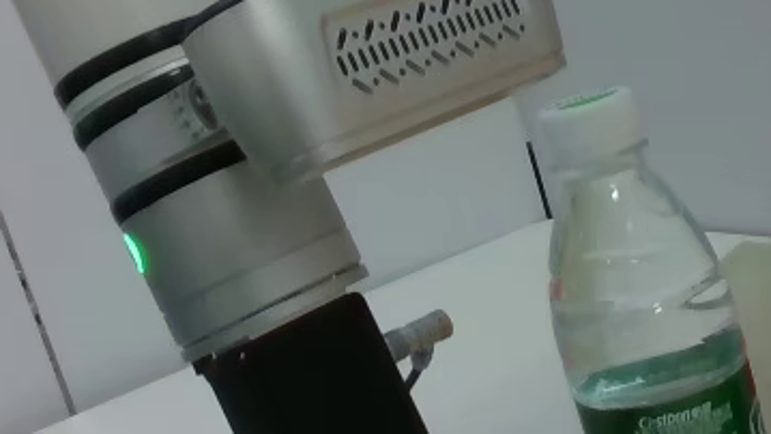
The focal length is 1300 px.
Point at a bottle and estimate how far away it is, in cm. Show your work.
Position in the image: (645, 325)
Opposite edges: (570, 383), (742, 336)
Span in the image = √((742 − 570)² + (383 − 336)²) = 178 px
Actual span ≈ 5.9 cm
Distance = focal length × actual span / span in the image = 1300 × 5.9 / 178 = 43.1 cm
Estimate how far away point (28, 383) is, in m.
0.92
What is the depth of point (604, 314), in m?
0.42
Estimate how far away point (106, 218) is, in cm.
92.9
